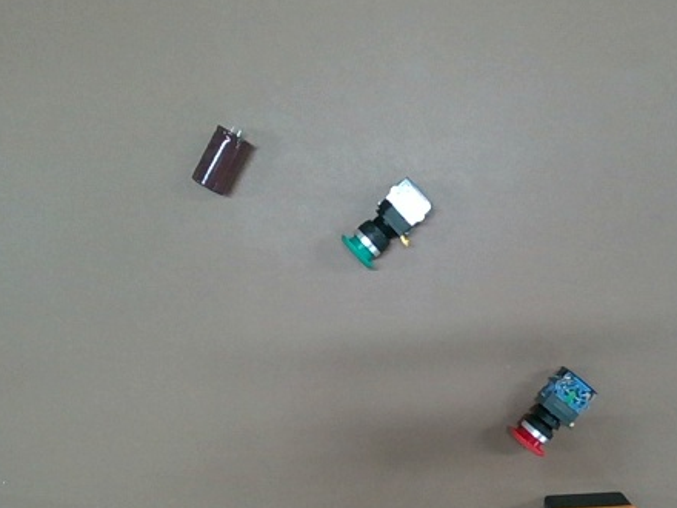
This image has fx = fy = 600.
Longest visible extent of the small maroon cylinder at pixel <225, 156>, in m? roughly 0.051 m
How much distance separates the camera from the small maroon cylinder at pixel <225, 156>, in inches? roughly 19.6 in
